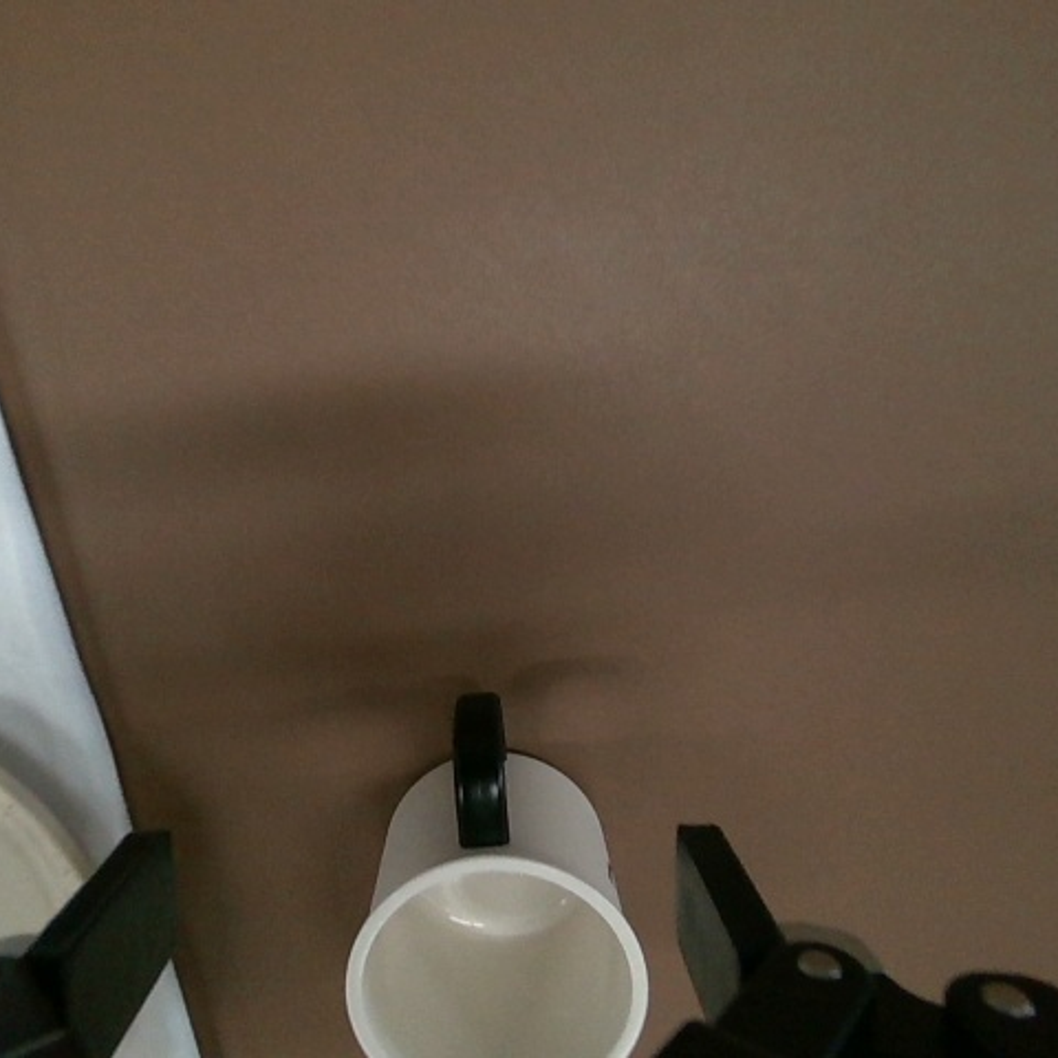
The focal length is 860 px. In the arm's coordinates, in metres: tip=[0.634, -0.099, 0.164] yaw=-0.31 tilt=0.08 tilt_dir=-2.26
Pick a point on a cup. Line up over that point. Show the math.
Cup: pixel (499, 948)
Going straight down, the gripper lands at: (462, 602)
Gap right in the image: about 0.013 m
Gap up in the image: about -0.149 m
Image right, in the arm's axes = (cos(yaw), sin(yaw)) = (cos(-0.31), sin(-0.31)) = (0.952, -0.305)
Image up, in the arm's axes = (-sin(yaw), cos(yaw)) = (0.305, 0.952)
Move = gap right * image right + gap up * image up = 0.013 * (0.952, -0.305) + (-0.149) * (0.305, 0.952) = (-0.033, -0.146) m
Target = tip + move = (0.634, -0.099) + (-0.033, -0.146) = (0.601, -0.245) m
Distance to move = sqrt((-0.033)^2 + (-0.146)^2) = 0.150 m
Already lined up (within 0.02 m)? 0.150 >= 0.02, so no
